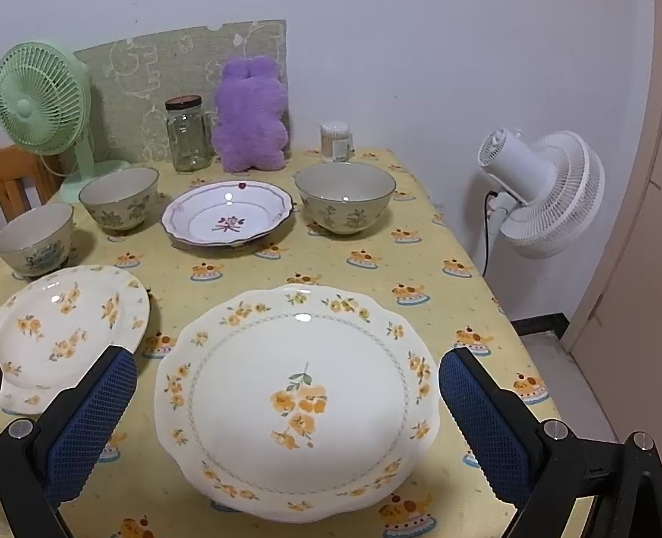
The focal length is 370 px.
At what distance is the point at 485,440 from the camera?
0.08 metres

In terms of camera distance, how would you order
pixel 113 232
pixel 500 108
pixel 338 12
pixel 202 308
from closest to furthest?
pixel 202 308 < pixel 113 232 < pixel 338 12 < pixel 500 108

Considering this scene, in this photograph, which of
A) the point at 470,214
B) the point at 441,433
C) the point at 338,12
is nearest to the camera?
the point at 441,433

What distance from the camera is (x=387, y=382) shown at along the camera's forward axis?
11.26 inches

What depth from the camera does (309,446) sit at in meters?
0.24

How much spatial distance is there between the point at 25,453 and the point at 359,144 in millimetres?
784

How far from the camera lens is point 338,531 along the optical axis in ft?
0.64

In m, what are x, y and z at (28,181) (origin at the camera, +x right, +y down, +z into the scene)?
(-0.748, -0.211, 0.664)

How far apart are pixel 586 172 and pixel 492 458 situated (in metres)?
0.69

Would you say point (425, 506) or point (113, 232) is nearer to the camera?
point (425, 506)

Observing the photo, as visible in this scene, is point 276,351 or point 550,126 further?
point 550,126

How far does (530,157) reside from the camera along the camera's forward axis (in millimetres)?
619

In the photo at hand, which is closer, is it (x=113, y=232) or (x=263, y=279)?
(x=263, y=279)

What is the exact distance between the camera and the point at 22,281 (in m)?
0.37

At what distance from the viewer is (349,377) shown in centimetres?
29.5

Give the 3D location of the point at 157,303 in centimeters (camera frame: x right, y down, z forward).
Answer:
(-18.6, 3.9, 36.2)

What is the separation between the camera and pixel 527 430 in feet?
0.23

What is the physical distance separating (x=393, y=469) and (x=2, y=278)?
54.3 cm

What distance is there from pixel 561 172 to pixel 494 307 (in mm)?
436

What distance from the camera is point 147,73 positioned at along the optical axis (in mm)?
597

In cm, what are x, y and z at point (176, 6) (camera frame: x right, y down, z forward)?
(-28.5, -50.6, 52.6)

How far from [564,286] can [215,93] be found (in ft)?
4.18

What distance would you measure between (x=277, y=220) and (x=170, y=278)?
0.15m
